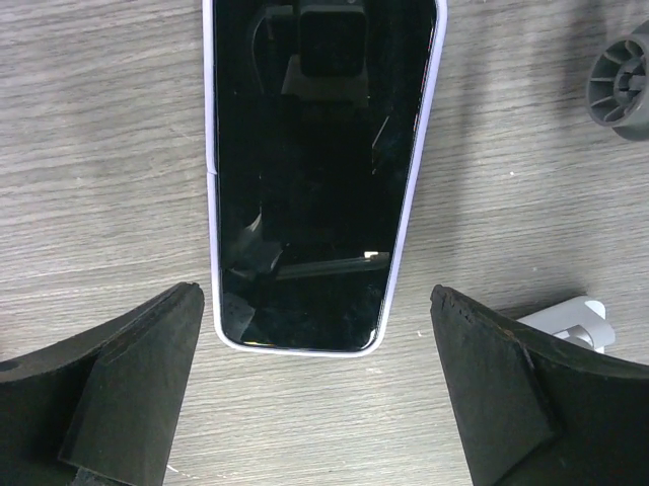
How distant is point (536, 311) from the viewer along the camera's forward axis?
18.8 cm

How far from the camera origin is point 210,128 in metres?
0.135

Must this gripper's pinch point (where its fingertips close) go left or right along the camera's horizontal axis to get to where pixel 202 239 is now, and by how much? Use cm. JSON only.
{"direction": "left", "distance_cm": 4.8}

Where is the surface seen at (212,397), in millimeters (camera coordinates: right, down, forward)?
(-59, 80, 207)

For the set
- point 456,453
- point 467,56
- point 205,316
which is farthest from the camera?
point 456,453

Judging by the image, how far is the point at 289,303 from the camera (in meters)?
0.169

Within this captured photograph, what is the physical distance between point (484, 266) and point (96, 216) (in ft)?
0.541

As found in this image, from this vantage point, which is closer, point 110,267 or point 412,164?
point 412,164

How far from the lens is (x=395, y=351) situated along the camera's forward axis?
0.197m

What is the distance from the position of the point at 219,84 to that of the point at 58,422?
10.4cm

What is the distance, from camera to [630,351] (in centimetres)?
20.2

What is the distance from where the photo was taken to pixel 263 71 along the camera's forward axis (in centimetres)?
12.8

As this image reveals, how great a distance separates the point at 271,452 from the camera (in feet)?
0.751

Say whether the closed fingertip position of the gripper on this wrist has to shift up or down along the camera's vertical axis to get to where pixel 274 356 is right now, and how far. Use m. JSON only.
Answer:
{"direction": "down", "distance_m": 0.037}

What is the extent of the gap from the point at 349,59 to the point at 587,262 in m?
0.139

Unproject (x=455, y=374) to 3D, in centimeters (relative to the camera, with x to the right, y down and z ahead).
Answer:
(4.0, 4.0, 12.3)

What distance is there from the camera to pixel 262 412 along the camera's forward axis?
8.42 inches

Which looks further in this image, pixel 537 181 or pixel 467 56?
pixel 537 181

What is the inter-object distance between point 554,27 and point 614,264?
0.353ft

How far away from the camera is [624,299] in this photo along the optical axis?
0.187 metres

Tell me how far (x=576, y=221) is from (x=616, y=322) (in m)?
0.065

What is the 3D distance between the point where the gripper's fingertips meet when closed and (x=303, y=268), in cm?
1.6

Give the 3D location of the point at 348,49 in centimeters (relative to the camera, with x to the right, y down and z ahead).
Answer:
(0.7, -6.3, 12.6)

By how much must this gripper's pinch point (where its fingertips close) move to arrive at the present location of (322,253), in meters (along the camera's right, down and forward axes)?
(0.002, -0.015, 0.010)

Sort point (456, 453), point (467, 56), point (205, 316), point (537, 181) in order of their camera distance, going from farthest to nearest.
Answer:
point (456, 453), point (205, 316), point (537, 181), point (467, 56)

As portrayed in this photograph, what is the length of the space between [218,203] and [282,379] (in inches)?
4.03

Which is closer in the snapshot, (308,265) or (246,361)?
(308,265)
